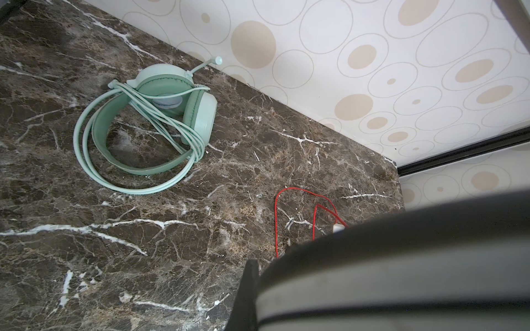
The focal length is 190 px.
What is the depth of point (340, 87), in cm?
50.1
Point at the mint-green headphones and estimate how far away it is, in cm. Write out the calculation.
Position in the image: (163, 93)
Edges: (143, 69), (158, 191)
Apparent span = sqrt((158 - 143)^2 + (191 - 69)^2) = 123 px
True span ≈ 18.6 cm
Depth = focal length * true span / apparent span = 190 * 18.6 / 123 = 28.7 cm
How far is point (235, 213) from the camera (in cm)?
38.7
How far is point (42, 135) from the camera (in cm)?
28.4
